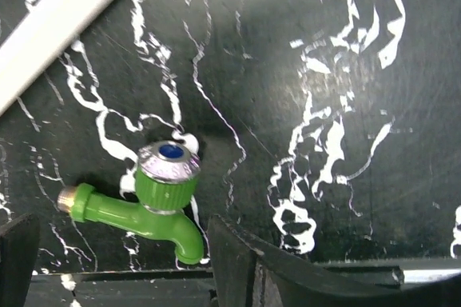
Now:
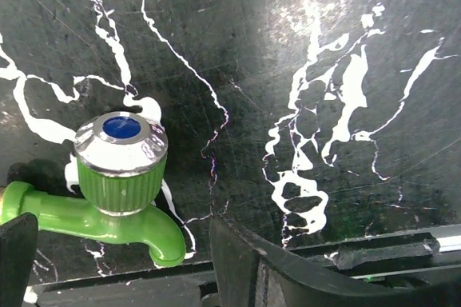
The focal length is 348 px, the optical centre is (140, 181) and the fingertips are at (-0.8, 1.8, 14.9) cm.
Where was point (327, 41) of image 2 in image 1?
[316, 111]
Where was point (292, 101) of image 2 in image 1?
[291, 148]
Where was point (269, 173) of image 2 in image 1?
[272, 200]
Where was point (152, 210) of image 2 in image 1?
[181, 216]
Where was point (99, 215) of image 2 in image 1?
[144, 214]
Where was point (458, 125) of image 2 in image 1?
[410, 180]
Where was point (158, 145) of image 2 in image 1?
[194, 166]
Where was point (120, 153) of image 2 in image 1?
[169, 167]
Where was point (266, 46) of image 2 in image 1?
[275, 110]
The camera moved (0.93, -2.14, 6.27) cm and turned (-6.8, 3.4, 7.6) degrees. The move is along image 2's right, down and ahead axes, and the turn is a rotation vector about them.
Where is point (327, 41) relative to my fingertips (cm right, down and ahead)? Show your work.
Same point in image 1: (316, 111)
Lens distortion: small
Corrected for the turn = (316, 111) rotated by (6.8, -3.4, -7.6) degrees = (283, 48)
Shift in x = 283 − 327 = -44 px
Pixels from centre = 283 − 140 = 143 px
Depth = (focal length × move right − pixels from centre × move ahead) / shift = (348 × 0.93 − 143 × 6.27) / (-44) = (323.64 − 896.61) / (-44) = -572.97 / (-44) = 13.0 cm
Right of the camera = (x − centre x) × depth / focal length = (327 − 140) × 13.0 / 348 = 7.0 cm
Down from the camera = (y − centre y) × depth / focal length = (41 − 181) × 13.0 / 348 = -5.2 cm
From the fingertips = (right, down, depth) − fingertips = (7.0, -5.2, 13.0) − (-0.8, 1.8, 14.9) = (7.8, -7.0, -1.9) cm
Between the fingers? no
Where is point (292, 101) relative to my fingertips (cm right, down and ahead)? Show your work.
Same point in image 1: (291, 148)
Lens distortion: small
Corrected for the turn = (291, 148) rotated by (6.8, -3.4, -7.6) degrees = (262, 89)
Shift in x = 262 − 292 = -30 px
Pixels from centre = 262 − 140 = 122 px
Depth = (focal length × move right − pixels from centre × move ahead) / shift = (348 × 0.93 − 122 × 6.27) / (-30) = (323.64 − 764.94) / (-30) = -441.3 / (-30) = 14.7 cm
Right of the camera = (x − centre x) × depth / focal length = (292 − 140) × 14.7 / 348 = 6.4 cm
Down from the camera = (y − centre y) × depth / focal length = (101 − 181) × 14.7 / 348 = -3.4 cm
From the fingertips = (right, down, depth) − fingertips = (6.4, -3.4, 14.7) − (-0.8, 1.8, 14.9) = (7.2, -5.2, -0.2) cm
Between the fingers? no
